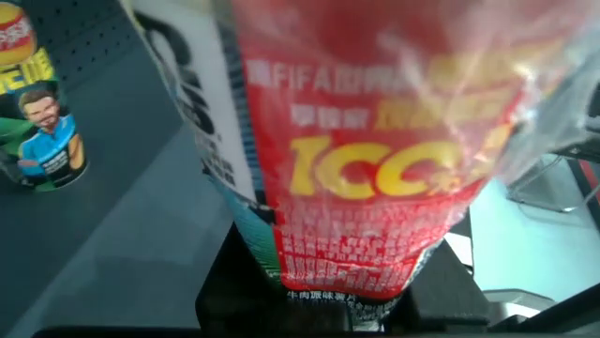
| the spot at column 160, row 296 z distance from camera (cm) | 27.1 |
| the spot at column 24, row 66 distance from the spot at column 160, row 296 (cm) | 21.3 |
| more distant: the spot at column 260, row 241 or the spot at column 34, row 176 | spot at column 34, row 176 |
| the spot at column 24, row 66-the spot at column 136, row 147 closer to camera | spot at column 24, row 66 |
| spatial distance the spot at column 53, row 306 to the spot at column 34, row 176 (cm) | 12.5 |
